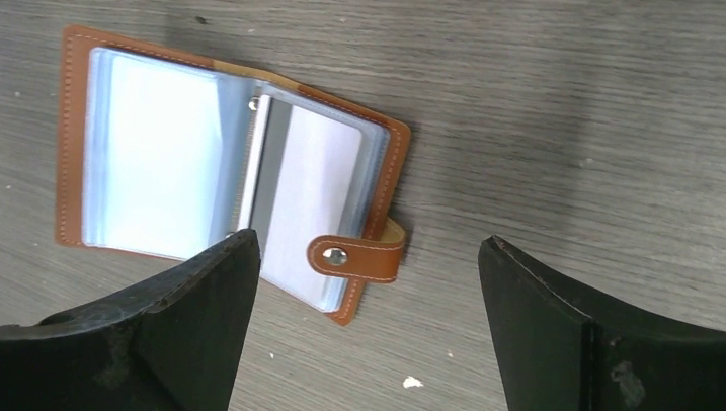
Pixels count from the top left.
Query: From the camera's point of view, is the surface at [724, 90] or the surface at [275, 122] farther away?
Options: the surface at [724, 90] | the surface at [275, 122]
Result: the surface at [275, 122]
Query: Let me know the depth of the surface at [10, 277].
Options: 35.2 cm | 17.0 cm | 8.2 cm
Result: 35.2 cm
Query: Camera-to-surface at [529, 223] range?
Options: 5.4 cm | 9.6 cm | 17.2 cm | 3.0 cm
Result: 17.2 cm
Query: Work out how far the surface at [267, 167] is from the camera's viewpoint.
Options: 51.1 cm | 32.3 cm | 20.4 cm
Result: 20.4 cm
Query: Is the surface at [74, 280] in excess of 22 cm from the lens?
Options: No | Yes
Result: Yes
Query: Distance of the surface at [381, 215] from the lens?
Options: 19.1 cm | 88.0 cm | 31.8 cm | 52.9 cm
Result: 19.1 cm
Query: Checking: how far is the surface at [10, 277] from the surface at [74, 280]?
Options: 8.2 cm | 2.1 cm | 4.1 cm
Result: 8.2 cm
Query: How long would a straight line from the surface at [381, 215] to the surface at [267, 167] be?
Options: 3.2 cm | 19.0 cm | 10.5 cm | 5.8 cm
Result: 5.8 cm
